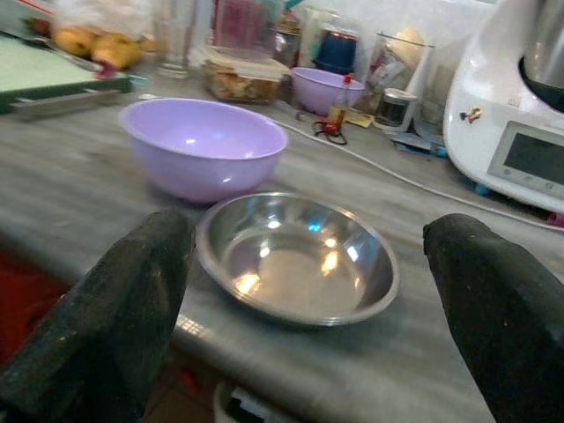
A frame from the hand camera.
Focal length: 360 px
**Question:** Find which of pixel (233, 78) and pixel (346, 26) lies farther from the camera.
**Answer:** Looks like pixel (346, 26).

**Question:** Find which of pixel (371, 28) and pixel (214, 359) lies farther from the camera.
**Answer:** Looks like pixel (371, 28).

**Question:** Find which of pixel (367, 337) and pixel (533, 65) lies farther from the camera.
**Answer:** Looks like pixel (533, 65).

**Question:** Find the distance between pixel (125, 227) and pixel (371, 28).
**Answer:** It's about 26.8 inches.

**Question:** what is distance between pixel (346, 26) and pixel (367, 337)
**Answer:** Straight line: 27.7 inches.

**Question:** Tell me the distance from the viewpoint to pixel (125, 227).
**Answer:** Depth: 10.6 inches.

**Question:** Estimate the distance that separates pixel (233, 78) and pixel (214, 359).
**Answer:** About 19.3 inches, straight-line.

